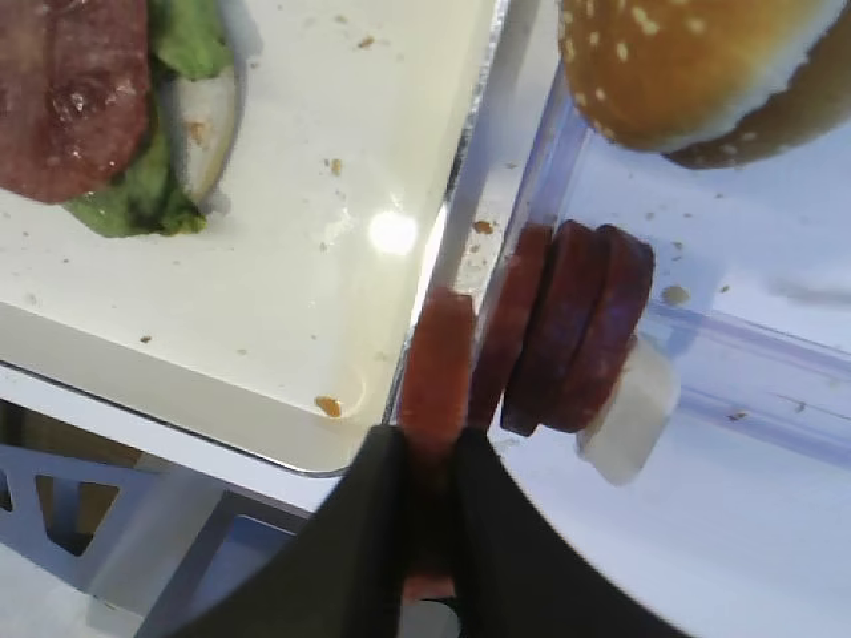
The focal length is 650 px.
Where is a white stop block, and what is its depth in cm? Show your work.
Pixel: (625, 411)
Endpoints: (609, 399), (662, 431)
Apparent span = sqrt((662 - 609)^2 + (431 - 399)^2) = 62 px
Physical span ≈ 1.6 cm
Depth = focal length * physical span / apparent span = 650 * 1.6 / 62 = 16.8 cm
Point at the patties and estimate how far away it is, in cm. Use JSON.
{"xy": [572, 331], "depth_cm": 16.0}
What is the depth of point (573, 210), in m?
0.21
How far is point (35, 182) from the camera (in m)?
0.20
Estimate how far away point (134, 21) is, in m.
0.19
